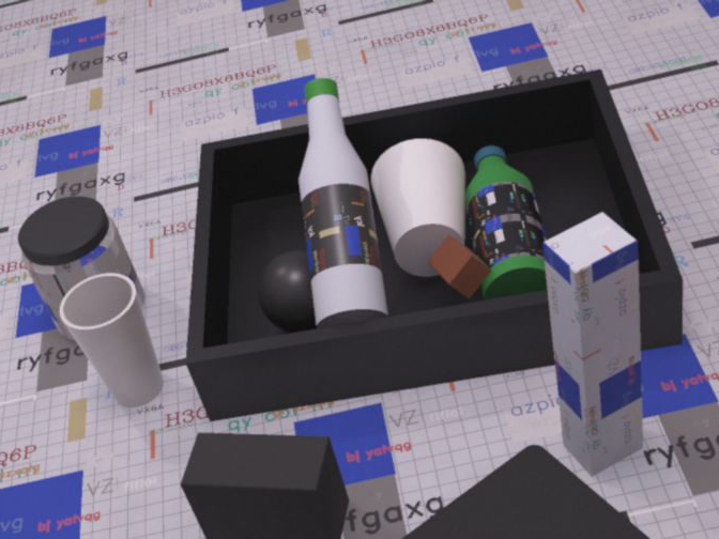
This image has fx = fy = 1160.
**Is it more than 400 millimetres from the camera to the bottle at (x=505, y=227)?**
yes

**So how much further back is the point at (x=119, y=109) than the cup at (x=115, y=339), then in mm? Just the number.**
423

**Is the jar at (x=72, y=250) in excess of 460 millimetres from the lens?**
yes

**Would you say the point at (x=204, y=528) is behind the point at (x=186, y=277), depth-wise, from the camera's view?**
no

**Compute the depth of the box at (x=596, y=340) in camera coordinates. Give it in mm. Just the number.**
785

